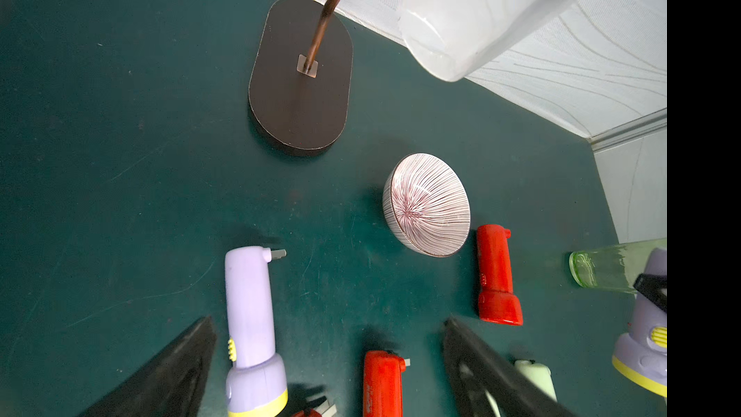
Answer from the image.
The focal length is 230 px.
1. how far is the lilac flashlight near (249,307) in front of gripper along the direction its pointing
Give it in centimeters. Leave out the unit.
7.1
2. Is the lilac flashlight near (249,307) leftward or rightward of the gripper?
left
